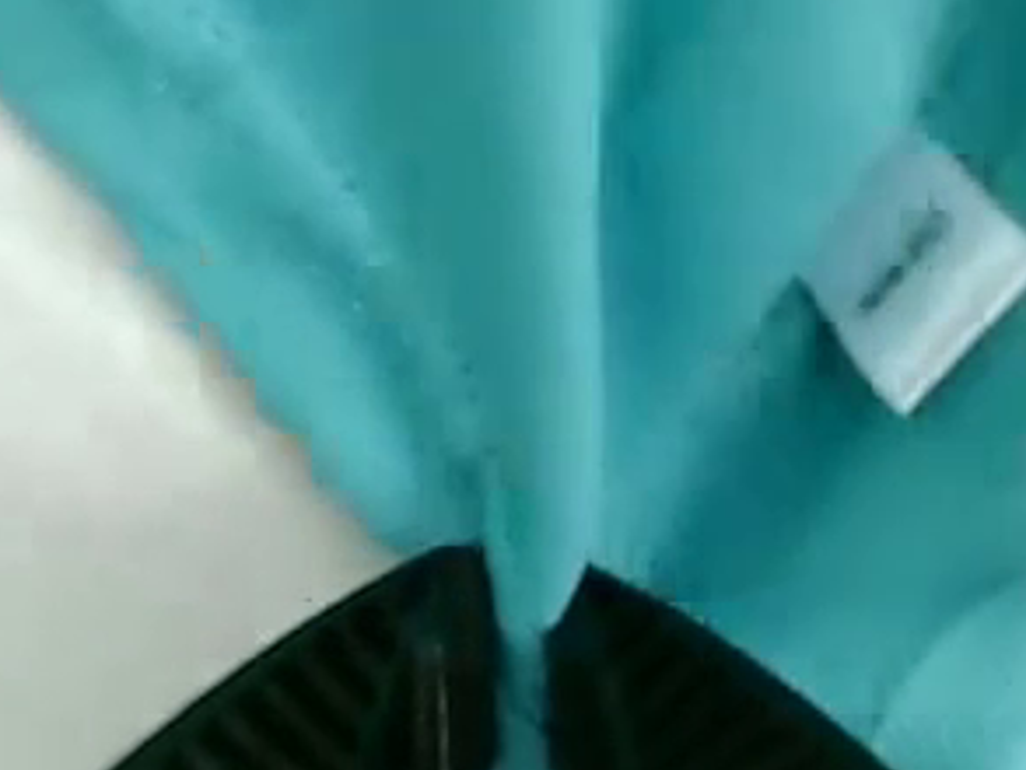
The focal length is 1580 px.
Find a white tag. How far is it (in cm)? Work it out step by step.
Position in the image: (926, 274)
Edge pixels: (838, 343), (986, 194)
Span in the image = sqrt((986 - 838)**2 + (343 - 194)**2) = 210 px
Actual span ~ 1.7 cm
Distance = focal length * actual span / span in the image = 1580 * 1.7 / 210 = 12.8 cm
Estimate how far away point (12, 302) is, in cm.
13.8
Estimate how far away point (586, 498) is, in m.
0.137
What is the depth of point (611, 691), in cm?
11.9
